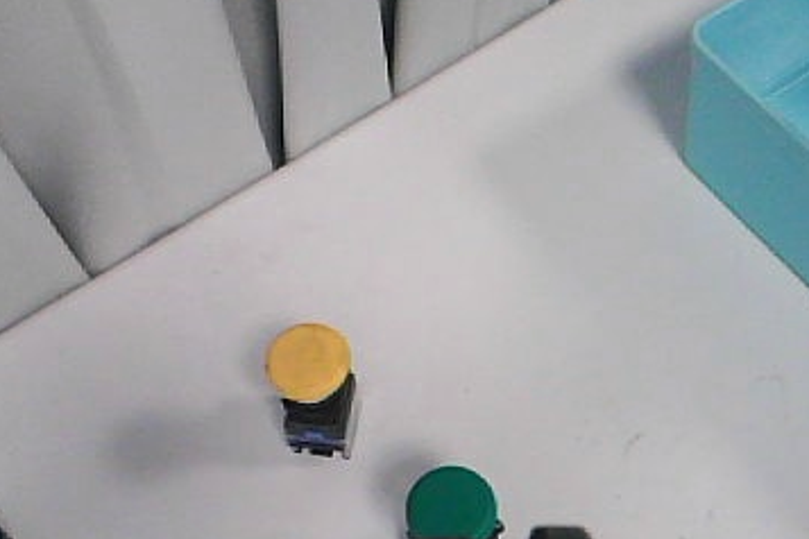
**Question:** How wide does the hand have to open to take the yellow button located at (311, 352) (inches)?
**Answer:** 1.4

**Question:** how far away is the yellow button located at (311, 352) from the camera in this shot
(Unit: inches)
**Answer:** 19.5

